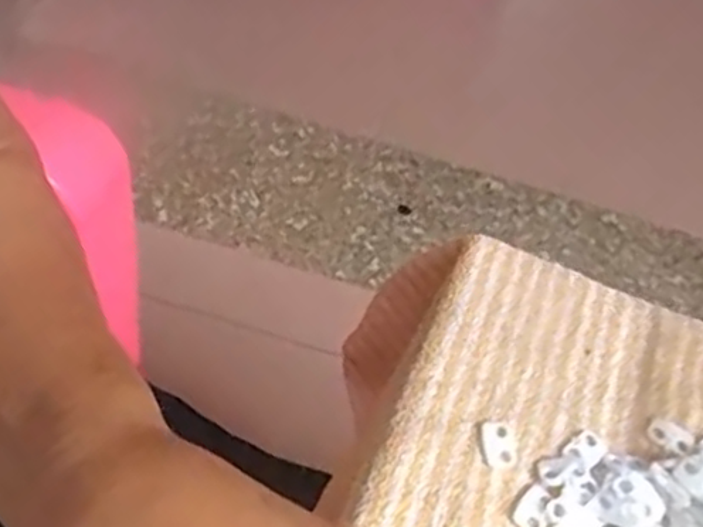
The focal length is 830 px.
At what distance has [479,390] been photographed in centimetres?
34.4

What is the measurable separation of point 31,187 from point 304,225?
721mm

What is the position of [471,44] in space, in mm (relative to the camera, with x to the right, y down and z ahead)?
(244, -447, 1712)

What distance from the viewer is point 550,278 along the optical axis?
391 millimetres

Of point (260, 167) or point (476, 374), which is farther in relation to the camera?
point (260, 167)

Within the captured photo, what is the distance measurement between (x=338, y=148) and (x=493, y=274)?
2.487 ft

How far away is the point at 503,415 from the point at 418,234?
29.35 inches

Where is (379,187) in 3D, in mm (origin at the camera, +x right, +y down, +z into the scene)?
(36, -101, 1105)

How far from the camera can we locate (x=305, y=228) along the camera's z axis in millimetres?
1033

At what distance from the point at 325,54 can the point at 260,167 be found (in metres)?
0.813

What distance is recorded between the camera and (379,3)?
5.858 feet

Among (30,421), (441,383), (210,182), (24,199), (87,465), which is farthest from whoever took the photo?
(210,182)

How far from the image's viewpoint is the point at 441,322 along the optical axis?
36.3 centimetres

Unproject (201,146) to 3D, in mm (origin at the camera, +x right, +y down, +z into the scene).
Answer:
(-201, -157, 1107)

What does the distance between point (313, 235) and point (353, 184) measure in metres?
0.114

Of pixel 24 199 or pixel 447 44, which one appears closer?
pixel 24 199

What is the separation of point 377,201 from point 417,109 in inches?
31.87

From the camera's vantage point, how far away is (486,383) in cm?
34.7

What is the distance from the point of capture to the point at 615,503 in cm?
31.3

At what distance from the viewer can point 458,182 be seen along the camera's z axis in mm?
1174

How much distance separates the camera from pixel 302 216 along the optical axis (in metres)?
1.046

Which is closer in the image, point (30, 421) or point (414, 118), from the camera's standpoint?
point (30, 421)

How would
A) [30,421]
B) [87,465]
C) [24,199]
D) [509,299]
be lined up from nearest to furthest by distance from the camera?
[87,465]
[30,421]
[24,199]
[509,299]
